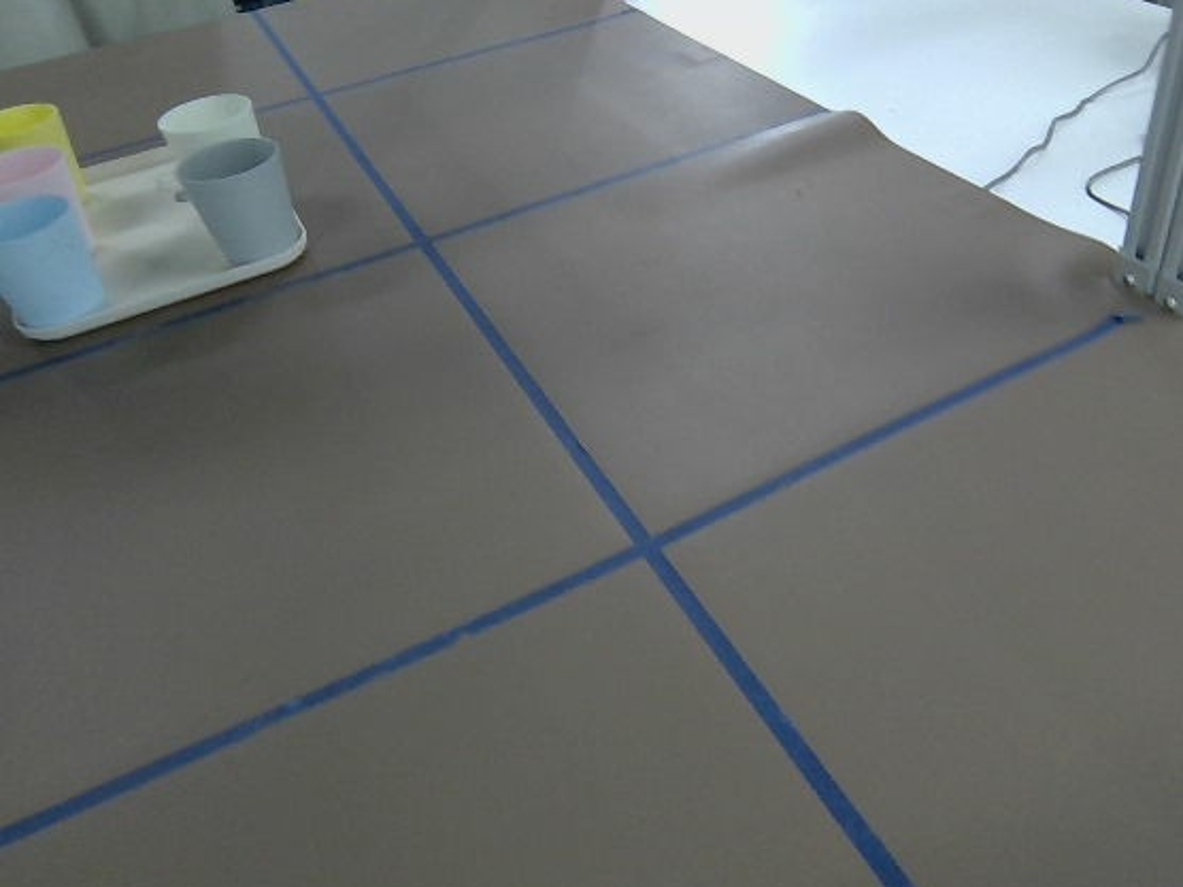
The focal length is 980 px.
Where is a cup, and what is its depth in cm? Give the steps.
Location: (235, 183)
Opposite edges: (222, 142), (256, 258)
Size in pixels = √((256 − 222)² + (258 − 142)²) = 121 px
Actual size ≈ 9.5 cm
Depth = focal length × actual size ÷ size in pixels = 980 × 9.5 ÷ 121 = 76.9 cm
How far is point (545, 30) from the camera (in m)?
1.181
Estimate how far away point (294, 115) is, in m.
1.039
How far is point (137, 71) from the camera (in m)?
1.206
